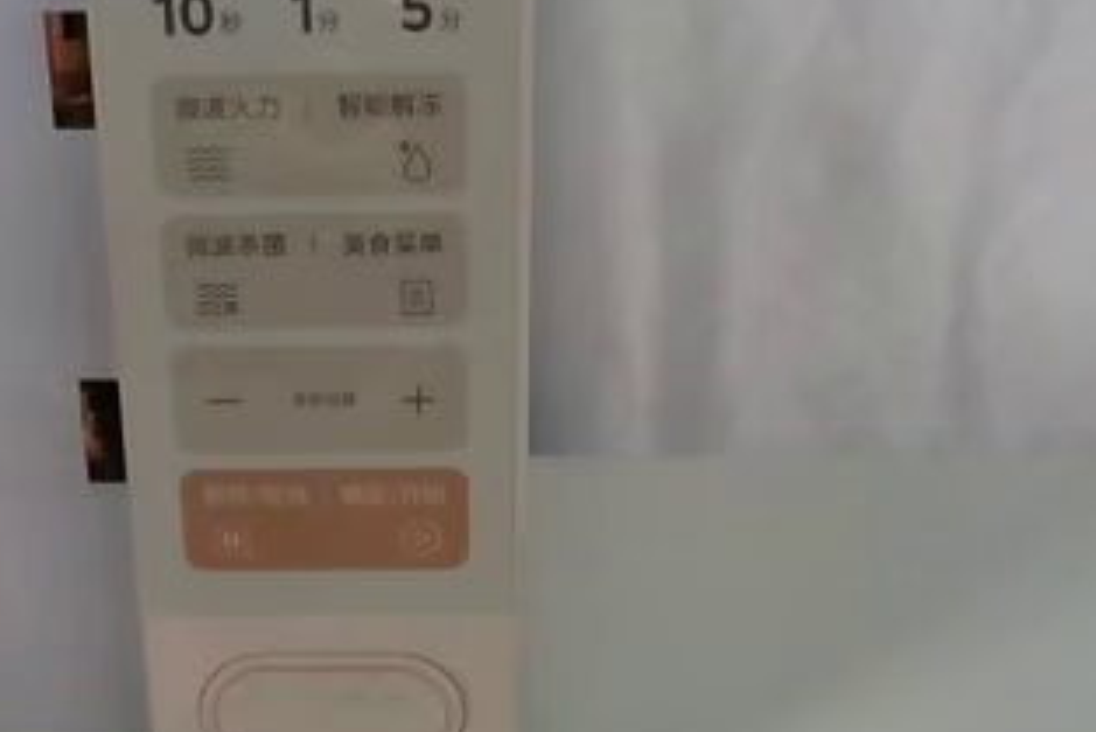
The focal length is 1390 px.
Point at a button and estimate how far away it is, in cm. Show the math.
Position in the image: (285, 712)
Edge pixels: (201, 710), (463, 710)
Size in the image = 463 − 201 = 262 px
Actual size ≈ 5.7 cm
Distance from the camera = focal length × actual size ÷ size in the image = 1390 × 5.7 ÷ 262 = 30.2 cm
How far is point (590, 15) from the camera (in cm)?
55.4
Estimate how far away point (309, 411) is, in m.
0.27
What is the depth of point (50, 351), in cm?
29.4
